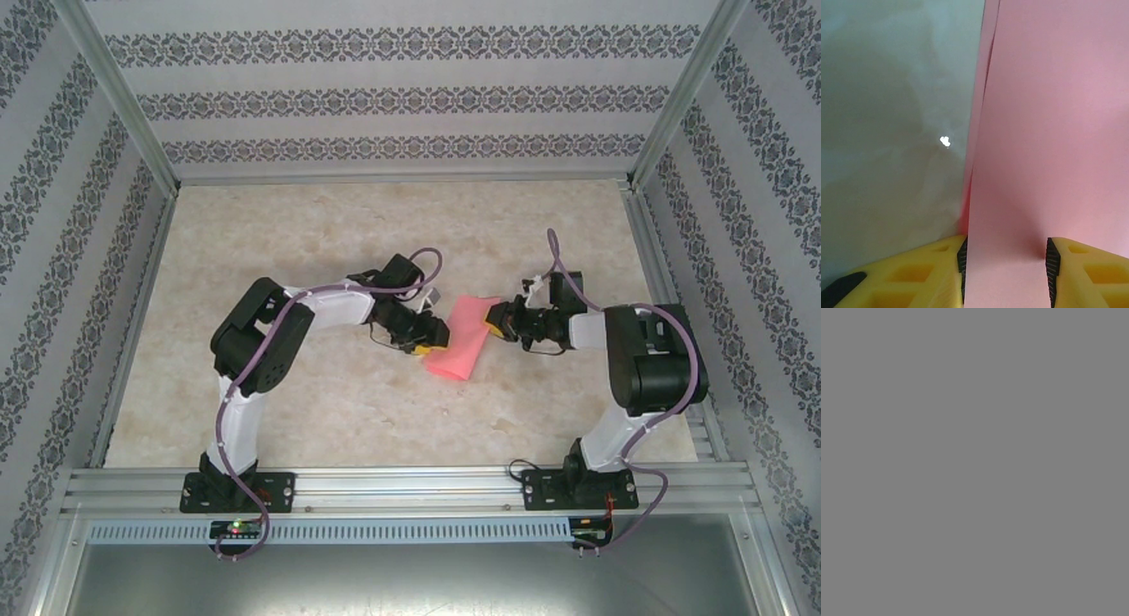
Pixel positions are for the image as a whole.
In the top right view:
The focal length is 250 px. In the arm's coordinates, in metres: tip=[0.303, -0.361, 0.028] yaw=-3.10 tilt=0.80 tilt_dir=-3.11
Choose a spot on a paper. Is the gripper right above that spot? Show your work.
Paper: at (1081, 161)
Spot straight below the gripper: (994, 237)
Error right in the image ≈ 0.044 m
Error up in the image ≈ 0.020 m
Image right, in the arm's axes = (cos(yaw), sin(yaw)) = (cos(-3.10), sin(-3.10)) = (-0.999, -0.042)
Image up, in the arm's axes = (-sin(yaw), cos(yaw)) = (0.042, -0.999)
Move = error right × image right + error up × image up = 0.044 × (-0.999, -0.042) + 0.020 × (0.042, -0.999) = (-0.043, -0.022) m
Target = tip + move = (0.303, -0.361) + (-0.043, -0.022) = (0.260, -0.383) m
Distance to move = √((-0.043)² + (-0.022)²) = 0.048 m
Lined up (within 0.02 m)? 0.048 ≥ 0.02, so no
